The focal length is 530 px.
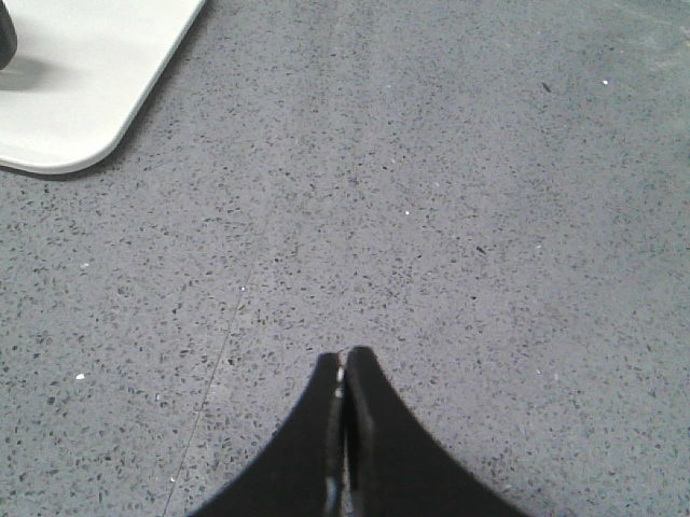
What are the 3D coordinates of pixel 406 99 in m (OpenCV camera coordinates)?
(0.046, -0.103, 0.372)

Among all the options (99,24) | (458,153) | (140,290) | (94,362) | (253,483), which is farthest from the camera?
(99,24)

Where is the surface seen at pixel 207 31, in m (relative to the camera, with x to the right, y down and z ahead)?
(-0.097, -0.154, 0.385)

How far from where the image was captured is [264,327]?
0.258m

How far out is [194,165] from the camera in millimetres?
311

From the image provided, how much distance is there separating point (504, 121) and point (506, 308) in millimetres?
153

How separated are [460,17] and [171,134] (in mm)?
265

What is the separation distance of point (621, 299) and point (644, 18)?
0.323 meters

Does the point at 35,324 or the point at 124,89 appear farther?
the point at 124,89

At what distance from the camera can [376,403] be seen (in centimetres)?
9.0

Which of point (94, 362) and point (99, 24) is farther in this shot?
point (99, 24)

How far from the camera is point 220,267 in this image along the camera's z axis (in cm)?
27.4

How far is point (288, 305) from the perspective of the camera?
26.7 cm

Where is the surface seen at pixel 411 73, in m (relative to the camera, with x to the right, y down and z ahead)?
(0.051, -0.126, 0.390)

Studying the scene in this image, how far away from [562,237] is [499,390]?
0.111m

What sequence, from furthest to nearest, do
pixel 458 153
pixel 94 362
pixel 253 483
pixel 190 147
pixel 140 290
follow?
1. pixel 458 153
2. pixel 190 147
3. pixel 140 290
4. pixel 94 362
5. pixel 253 483

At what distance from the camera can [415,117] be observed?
0.362 m

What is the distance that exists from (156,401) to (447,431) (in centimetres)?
13.0

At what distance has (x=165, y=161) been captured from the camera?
31.0 centimetres

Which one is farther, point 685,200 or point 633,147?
point 633,147

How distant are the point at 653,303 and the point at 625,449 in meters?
0.091

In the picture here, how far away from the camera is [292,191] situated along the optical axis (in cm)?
31.0

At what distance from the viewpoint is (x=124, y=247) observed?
0.898 ft
